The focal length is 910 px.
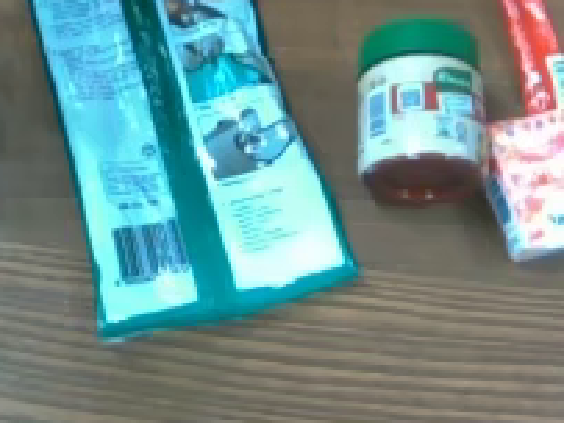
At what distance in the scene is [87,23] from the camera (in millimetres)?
520

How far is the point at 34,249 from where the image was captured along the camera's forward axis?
48.3 centimetres

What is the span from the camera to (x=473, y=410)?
48.1 cm

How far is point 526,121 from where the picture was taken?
51.2cm

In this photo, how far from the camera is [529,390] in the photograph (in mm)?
488

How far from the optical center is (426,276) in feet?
1.65

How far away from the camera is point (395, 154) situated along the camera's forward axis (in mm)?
464

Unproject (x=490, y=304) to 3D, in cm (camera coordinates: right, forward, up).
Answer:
(11.0, 50.2, -4.9)

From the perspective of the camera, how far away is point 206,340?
1.563 feet

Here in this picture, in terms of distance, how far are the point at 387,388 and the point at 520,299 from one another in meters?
0.09

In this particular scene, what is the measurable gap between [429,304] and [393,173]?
74mm

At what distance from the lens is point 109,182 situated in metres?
0.49

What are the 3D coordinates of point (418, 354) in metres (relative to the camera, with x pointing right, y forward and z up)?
(0.069, 0.488, -0.073)

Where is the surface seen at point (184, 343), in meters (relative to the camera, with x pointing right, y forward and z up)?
(-0.052, 0.475, -0.068)
